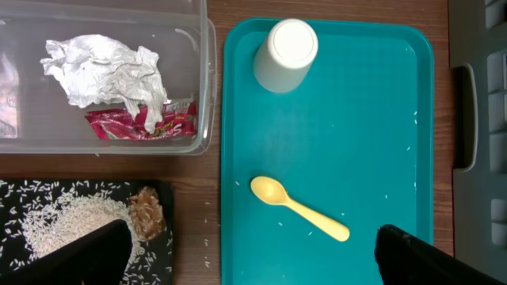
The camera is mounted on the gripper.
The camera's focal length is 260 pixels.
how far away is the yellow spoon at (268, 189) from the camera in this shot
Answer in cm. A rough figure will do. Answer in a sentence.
The distance from the camera to the yellow spoon at (268, 189) comes out to 35 cm.
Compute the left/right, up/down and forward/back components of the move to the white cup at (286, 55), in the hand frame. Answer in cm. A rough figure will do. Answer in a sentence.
Seen from the gripper's frame, the fingertips reach the white cup at (286, 55) by moving 3 cm right, 4 cm up and 22 cm forward.
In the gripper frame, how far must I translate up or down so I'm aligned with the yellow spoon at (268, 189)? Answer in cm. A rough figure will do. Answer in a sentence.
For the arm to point straight at the yellow spoon at (268, 189), its up/down shift in the gripper's own frame is 14 cm down.
